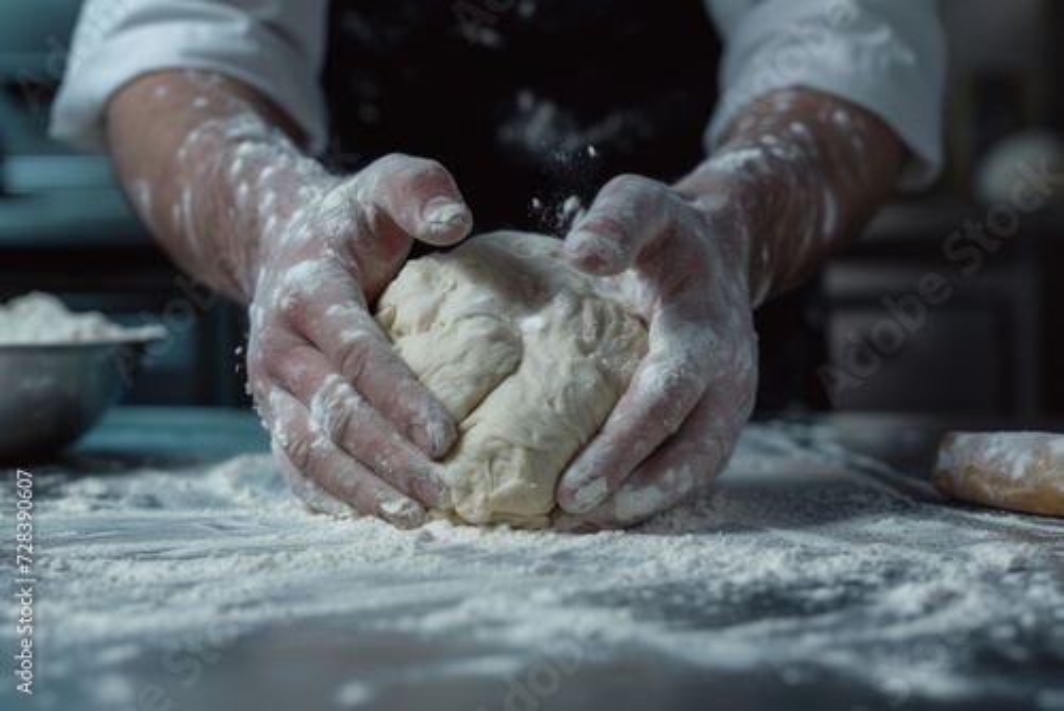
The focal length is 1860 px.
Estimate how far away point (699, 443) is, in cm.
86.0
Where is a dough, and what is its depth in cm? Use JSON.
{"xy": [513, 365], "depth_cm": 87.8}
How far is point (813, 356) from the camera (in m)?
1.306
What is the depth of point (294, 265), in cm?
89.5
